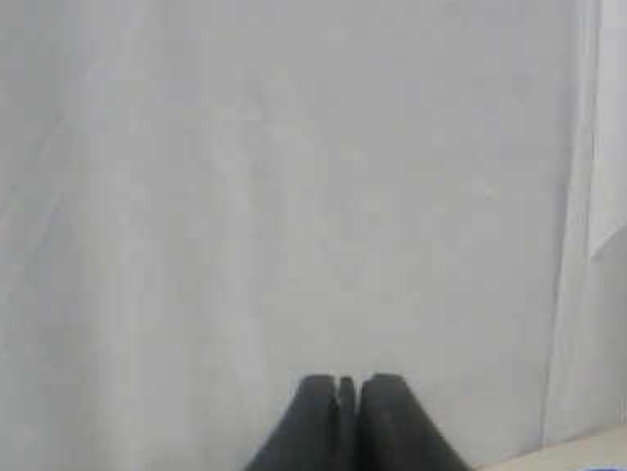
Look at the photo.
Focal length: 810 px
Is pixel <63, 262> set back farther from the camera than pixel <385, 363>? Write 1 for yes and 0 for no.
0
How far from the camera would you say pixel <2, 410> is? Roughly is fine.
687mm.
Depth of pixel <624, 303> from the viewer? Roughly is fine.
1131mm.
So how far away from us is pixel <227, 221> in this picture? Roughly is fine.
784mm.
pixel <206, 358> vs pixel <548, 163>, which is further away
Pixel <548, 163>.
